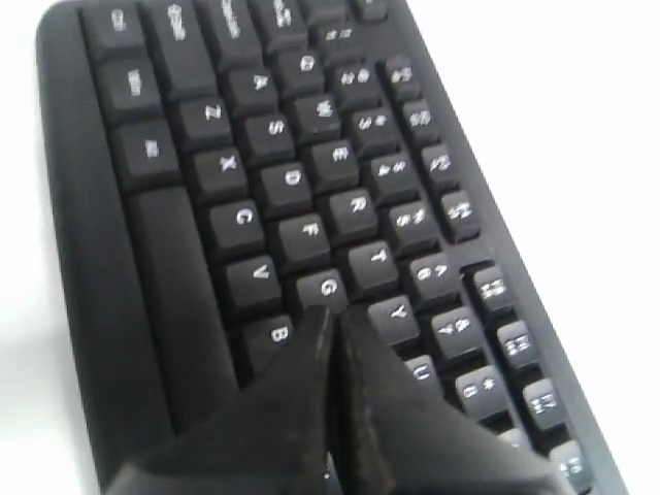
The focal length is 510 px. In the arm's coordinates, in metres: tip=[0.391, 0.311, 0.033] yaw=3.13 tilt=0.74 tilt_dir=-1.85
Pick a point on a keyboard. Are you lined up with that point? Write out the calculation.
Keyboard: pixel (262, 160)
Going straight down, the gripper lands at: (307, 377)
Offset right in the picture: about -0.017 m
Offset up in the picture: about 0.069 m
Picture right, in the arm's axes = (cos(yaw), sin(yaw)) = (cos(3.13), sin(3.13)) = (-1.000, 0.012)
Picture up, in the arm's axes = (-sin(yaw), cos(yaw)) = (-0.012, -1.000)
Move = offset right * picture right + offset up * picture up = -0.017 * (-1.000, 0.012) + 0.069 * (-0.012, -1.000) = (0.016, -0.069) m
New position = tip + move = (0.391, 0.311) + (0.016, -0.069) = (0.407, 0.242) m
Length of the move = sqrt(0.016^2 + (-0.069)^2) = 0.071 m
Lined up (within 0.02 m)? 0.071 >= 0.02, so no
